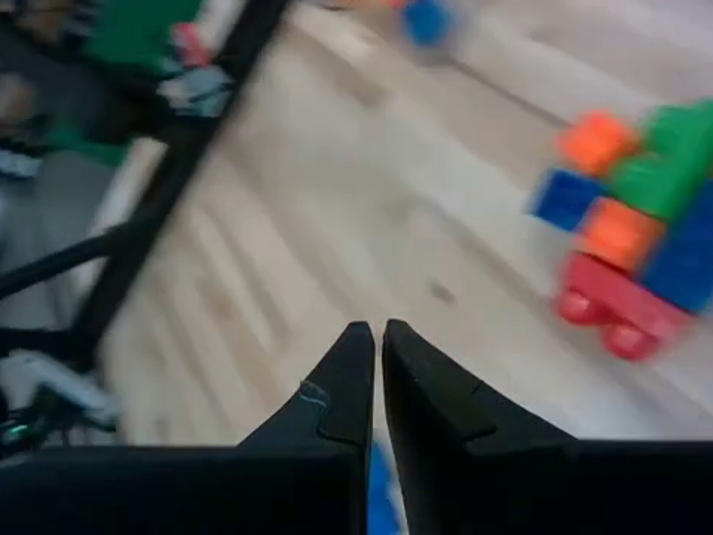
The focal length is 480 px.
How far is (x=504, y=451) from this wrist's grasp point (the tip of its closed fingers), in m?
0.054

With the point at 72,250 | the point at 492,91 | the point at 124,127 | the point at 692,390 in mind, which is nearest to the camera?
the point at 692,390

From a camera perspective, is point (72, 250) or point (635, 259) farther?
point (72, 250)

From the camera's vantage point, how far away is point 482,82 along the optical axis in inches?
14.57

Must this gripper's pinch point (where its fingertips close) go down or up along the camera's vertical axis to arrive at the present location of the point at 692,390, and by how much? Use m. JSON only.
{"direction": "down", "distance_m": 0.048}

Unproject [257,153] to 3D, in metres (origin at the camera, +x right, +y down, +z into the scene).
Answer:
(-0.111, -0.127, 0.534)

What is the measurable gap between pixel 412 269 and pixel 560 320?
4.64 inches

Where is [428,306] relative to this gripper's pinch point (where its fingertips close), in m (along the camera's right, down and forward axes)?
(0.048, 0.012, 0.261)

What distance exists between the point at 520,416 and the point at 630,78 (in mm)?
313

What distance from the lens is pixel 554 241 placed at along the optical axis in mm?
319

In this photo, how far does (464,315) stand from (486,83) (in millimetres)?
176

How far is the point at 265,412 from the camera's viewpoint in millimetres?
464

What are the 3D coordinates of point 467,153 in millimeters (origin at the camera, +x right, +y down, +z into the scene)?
(84, -86, 369)

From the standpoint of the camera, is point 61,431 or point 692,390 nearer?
point 692,390

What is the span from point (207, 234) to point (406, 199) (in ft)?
0.927

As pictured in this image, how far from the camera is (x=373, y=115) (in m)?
0.435

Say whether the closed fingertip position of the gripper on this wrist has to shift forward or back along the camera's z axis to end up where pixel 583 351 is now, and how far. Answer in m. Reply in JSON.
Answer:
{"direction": "forward", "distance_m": 0.188}

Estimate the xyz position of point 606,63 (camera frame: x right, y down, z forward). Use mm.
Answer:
(162, -132, 314)

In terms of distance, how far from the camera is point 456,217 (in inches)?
14.42

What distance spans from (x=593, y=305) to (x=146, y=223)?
1.768 feet

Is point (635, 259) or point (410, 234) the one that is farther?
point (410, 234)

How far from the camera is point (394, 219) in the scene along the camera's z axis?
15.87 inches

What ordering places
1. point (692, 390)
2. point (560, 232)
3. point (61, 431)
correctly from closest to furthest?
point (692, 390), point (560, 232), point (61, 431)

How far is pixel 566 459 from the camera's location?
0.132 ft

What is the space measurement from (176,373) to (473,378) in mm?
556

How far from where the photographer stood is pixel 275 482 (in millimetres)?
34

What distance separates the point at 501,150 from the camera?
13.85 inches
